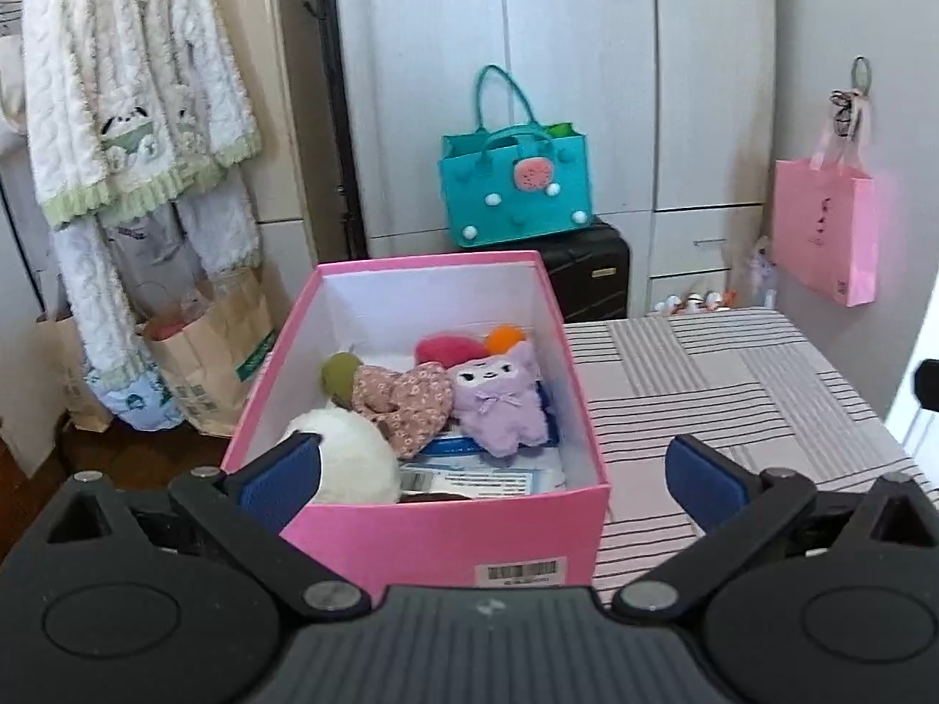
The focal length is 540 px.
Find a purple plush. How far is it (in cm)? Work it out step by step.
Position in the image: (498, 411)
Endpoints: (456, 418), (536, 391)
Size in the image = sqrt((536 - 456)^2 + (418 - 391)^2) = 84 px
Physical size: about 6.5 cm
Depth = focal length * physical size / size in the image = 540 * 6.5 / 84 = 41.8 cm
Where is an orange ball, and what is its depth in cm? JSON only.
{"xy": [502, 339], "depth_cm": 50.1}
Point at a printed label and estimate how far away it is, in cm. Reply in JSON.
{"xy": [534, 571], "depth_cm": 27.2}
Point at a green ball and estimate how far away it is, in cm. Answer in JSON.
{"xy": [337, 374], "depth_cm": 46.3}
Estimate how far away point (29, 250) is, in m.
1.05
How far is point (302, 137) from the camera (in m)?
1.25
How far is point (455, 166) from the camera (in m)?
1.00
